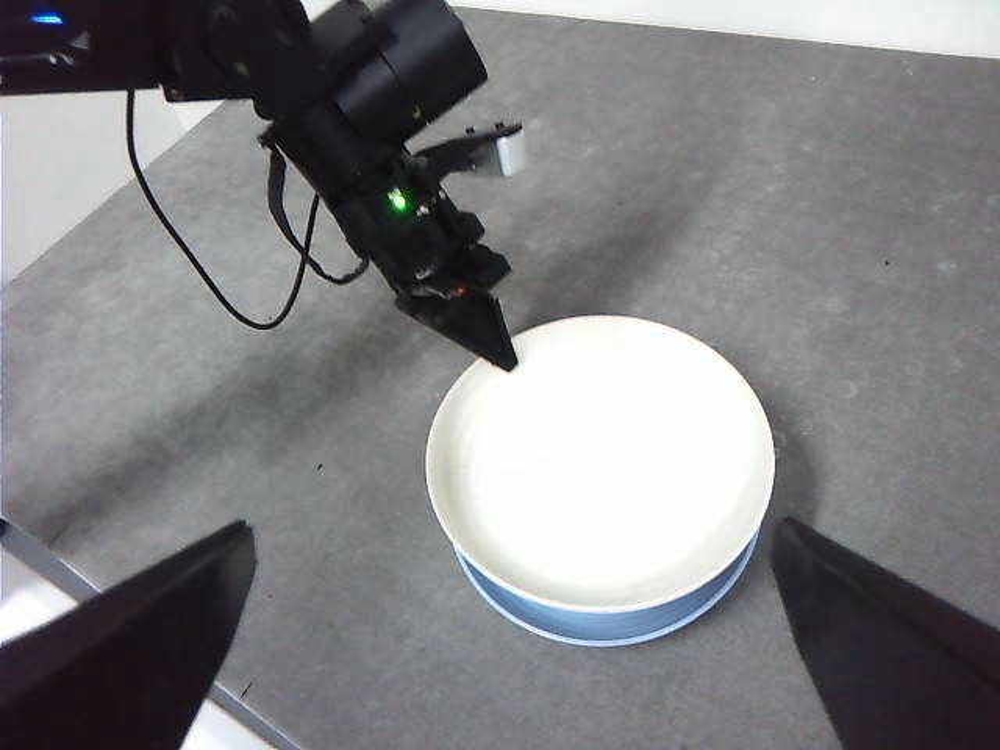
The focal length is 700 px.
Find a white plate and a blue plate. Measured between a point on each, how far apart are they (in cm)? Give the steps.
White plate: pixel (602, 460), depth ≈ 43.3 cm
Blue plate: pixel (625, 627), depth ≈ 39.4 cm
Gap in the image plane ≈ 8.9 cm
Depth gap = 43.3 − 39.4 = 3.9 cm
Distance = √(gap in the image plane² + depth gap²) = √(8.9² + 3.9²) = 9.7 cm
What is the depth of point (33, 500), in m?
0.568
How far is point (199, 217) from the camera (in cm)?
75.8
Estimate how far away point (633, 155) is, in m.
0.682
